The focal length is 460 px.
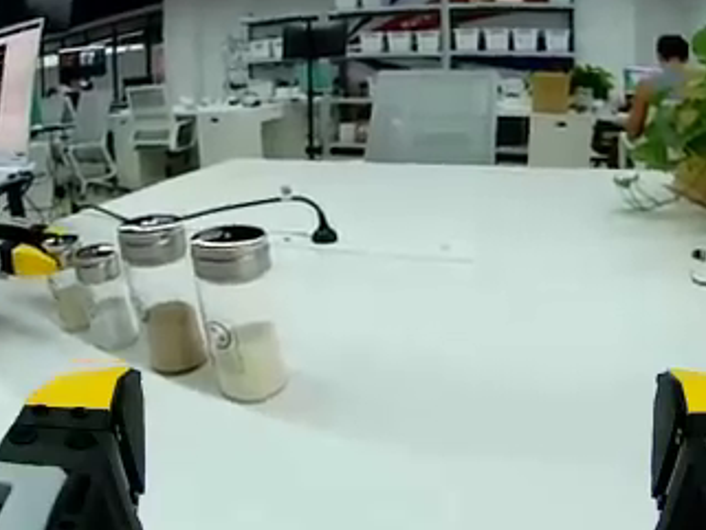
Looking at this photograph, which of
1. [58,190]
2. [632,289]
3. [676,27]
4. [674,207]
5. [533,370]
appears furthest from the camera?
[676,27]

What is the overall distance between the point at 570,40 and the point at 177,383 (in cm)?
519.0

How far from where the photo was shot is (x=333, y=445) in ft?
0.957

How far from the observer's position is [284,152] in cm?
430.2

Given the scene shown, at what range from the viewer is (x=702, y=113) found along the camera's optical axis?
0.538m

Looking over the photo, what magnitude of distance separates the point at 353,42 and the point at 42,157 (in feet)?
13.865

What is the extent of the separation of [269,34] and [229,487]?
5795mm

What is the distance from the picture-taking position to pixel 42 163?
181.8 cm

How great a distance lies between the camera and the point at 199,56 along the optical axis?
5.345 metres

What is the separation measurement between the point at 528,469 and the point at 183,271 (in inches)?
10.95

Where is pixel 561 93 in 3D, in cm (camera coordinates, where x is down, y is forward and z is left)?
(-103.5, 252.8, -130.0)

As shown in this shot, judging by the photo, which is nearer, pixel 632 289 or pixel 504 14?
pixel 632 289

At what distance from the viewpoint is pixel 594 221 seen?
67.1 centimetres

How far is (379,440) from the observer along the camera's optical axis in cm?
29.4

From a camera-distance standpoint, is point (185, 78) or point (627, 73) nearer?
point (627, 73)

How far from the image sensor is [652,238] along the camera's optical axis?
1.872 feet

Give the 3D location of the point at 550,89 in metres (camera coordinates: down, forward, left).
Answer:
(-1.071, 2.555, -1.237)

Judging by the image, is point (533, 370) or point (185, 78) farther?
point (185, 78)

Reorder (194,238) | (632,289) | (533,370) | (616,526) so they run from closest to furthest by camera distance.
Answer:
(616,526) → (194,238) → (533,370) → (632,289)

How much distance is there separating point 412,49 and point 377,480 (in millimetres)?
5335

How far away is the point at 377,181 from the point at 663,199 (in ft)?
2.013

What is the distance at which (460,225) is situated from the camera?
69.6cm

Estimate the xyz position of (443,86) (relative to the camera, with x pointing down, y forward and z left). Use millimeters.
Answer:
(-601, 1469, -304)
